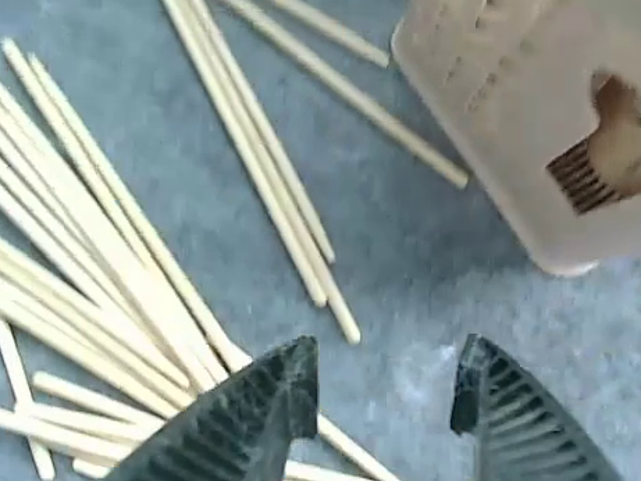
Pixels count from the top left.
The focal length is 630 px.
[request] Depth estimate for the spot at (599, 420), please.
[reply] 26.5 centimetres
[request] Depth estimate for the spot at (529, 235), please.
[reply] 27.0 centimetres
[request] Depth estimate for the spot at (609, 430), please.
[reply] 26.4 centimetres
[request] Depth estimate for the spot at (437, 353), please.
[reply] 26.7 centimetres
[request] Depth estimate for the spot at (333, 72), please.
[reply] 28.6 centimetres
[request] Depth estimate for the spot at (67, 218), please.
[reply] 26.6 centimetres
